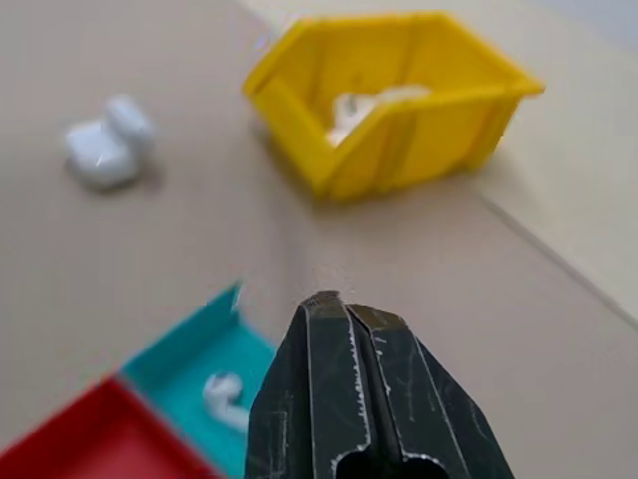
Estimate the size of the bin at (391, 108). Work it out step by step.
Physical size ≈ 16.4 cm
Opposite edges: (291, 27), (466, 169)
Size in pixels = √((466 - 291)² + (169 - 27)²) = 225 px
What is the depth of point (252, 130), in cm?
39.3
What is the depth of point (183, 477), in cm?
21.8
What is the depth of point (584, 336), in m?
0.313
